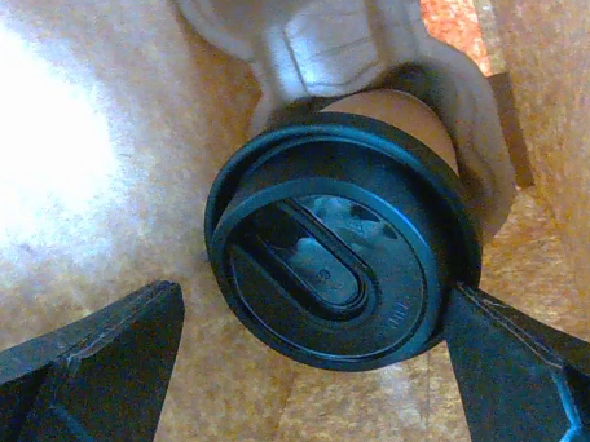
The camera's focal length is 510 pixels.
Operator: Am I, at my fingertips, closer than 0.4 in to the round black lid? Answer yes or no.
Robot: No
